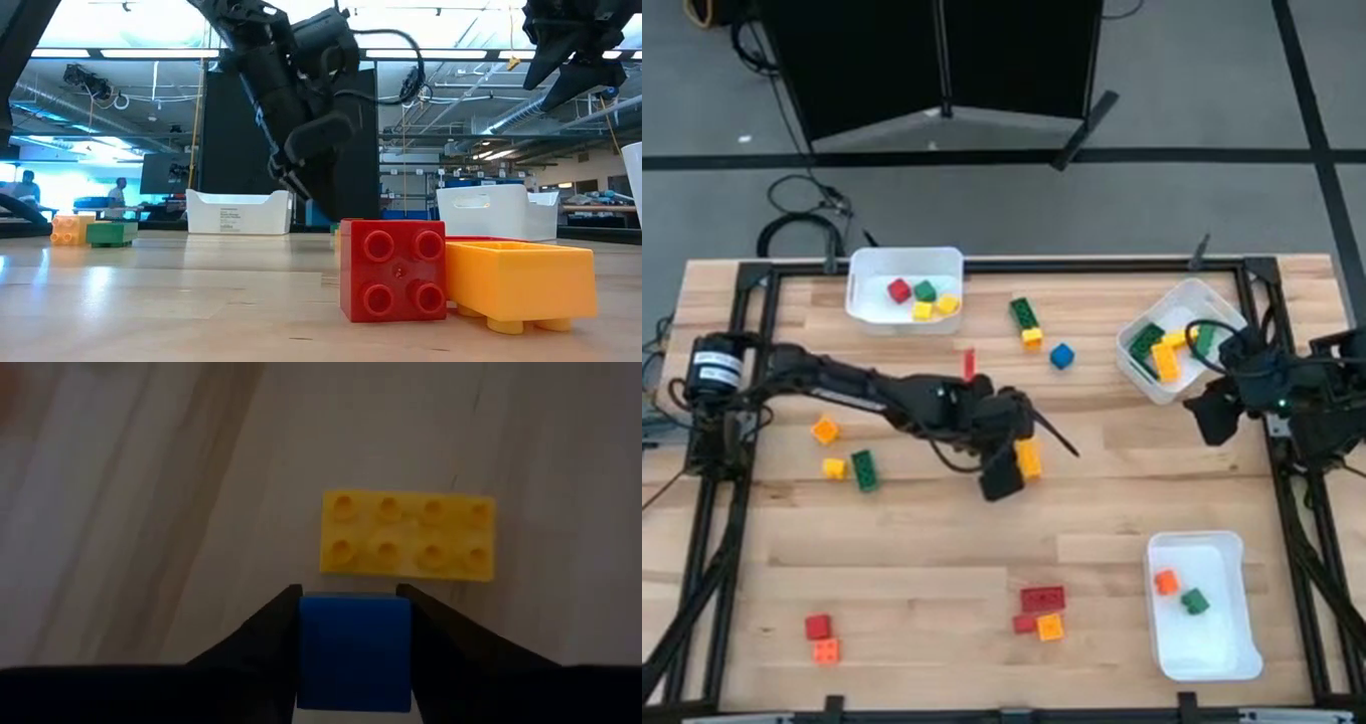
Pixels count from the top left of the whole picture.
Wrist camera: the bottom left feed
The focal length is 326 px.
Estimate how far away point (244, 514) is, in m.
0.14
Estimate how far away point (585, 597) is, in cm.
13.5
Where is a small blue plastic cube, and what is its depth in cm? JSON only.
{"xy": [353, 654], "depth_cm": 8.4}
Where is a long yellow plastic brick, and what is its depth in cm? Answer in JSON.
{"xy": [407, 534], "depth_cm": 11.9}
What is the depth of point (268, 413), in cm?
14.7
